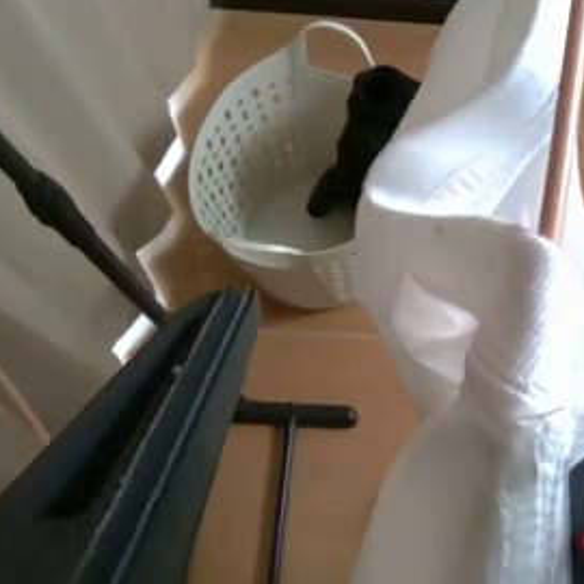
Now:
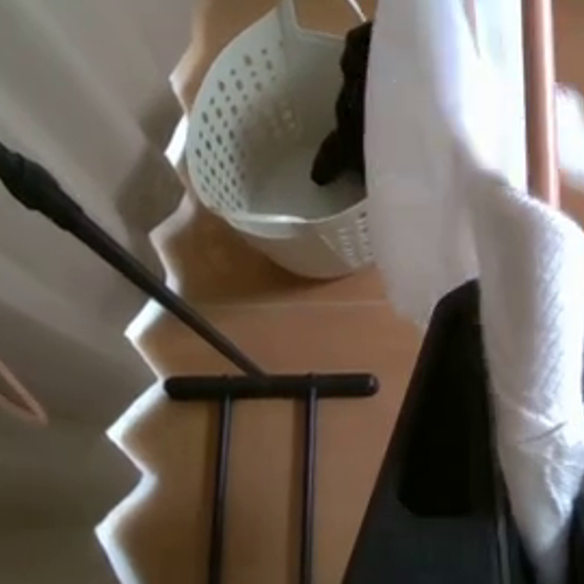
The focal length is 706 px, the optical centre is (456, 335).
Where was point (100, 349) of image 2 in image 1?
[89, 361]
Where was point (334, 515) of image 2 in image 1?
[304, 545]
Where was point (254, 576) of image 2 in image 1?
out of view
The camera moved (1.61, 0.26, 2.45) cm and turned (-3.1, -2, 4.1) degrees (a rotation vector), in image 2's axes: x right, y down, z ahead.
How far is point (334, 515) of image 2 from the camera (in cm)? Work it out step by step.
Same point in image 1: (304, 545)
Lens distortion: small
With the camera's turn undone = (304, 545) rotated by (3.1, 2, -4.1) degrees = (345, 512)
Disparity in x = 345 − 334 = 11 px
Pixels from centre = 345 − 456 = -111 px
Depth = (focal length × move right − pixels from centre × move ahead) ÷ disparity = (706 × 1.61 − (-111) × 2.45) ÷ 11 = (1136.66 − (-271.95)) ÷ 11 = 1408.61 ÷ 11 = 128.1 cm
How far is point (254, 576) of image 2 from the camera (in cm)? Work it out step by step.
Same point in image 1: out of view, so can't triangulate
Depth ≈ 125.3 cm
